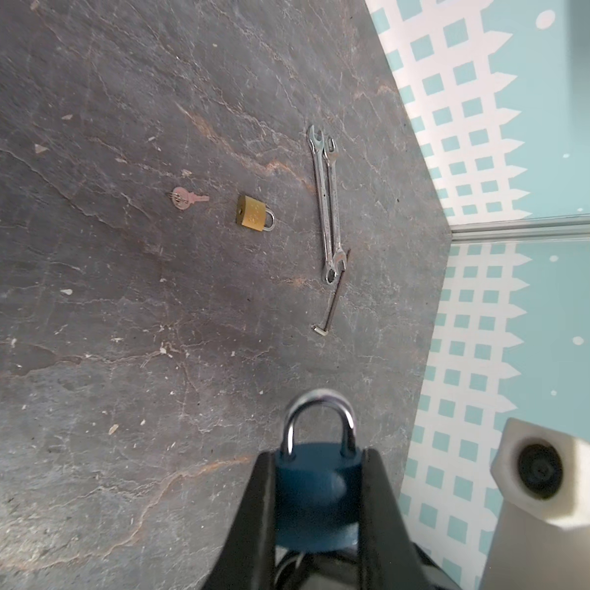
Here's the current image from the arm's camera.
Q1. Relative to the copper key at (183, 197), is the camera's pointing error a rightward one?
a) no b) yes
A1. b

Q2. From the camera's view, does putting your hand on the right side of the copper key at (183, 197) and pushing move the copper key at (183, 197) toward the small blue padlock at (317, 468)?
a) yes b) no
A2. b

